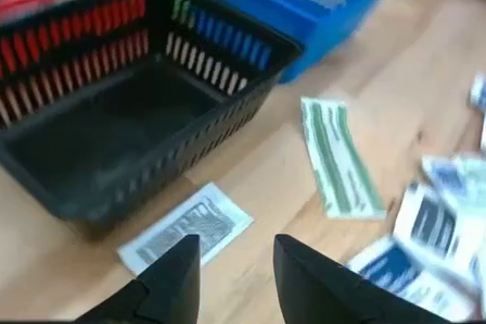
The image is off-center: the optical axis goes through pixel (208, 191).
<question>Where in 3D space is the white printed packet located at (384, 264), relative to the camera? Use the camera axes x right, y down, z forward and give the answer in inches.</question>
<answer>(3.5, 1.4, 6.9)</answer>
